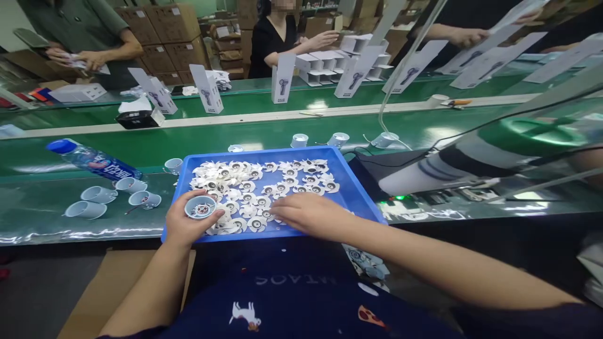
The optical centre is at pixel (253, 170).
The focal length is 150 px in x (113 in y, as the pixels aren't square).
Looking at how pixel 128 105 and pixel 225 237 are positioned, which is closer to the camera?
pixel 225 237

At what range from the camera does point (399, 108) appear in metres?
0.708

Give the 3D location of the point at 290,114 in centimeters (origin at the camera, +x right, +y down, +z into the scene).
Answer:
(17.8, -35.2, 70.4)

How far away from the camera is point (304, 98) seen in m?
1.171

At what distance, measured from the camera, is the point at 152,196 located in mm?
418

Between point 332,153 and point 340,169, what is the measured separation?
68 mm

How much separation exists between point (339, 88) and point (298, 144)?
574mm

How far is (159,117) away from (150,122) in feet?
0.182

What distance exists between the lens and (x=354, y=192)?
14.00 inches

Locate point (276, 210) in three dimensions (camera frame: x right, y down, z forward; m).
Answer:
(0.040, 0.089, 0.250)

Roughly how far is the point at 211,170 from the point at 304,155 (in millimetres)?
299

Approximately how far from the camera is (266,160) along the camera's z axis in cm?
48.1

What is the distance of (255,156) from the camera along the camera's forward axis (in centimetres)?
47.7

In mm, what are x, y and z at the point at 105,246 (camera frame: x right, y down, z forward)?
(-1678, 1144, 1686)

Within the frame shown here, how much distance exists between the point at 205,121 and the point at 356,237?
748 mm

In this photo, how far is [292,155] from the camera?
48.1 centimetres

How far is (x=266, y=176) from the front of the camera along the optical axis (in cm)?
45.5

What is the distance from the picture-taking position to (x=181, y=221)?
0.796 ft

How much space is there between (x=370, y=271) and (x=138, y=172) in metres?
1.294
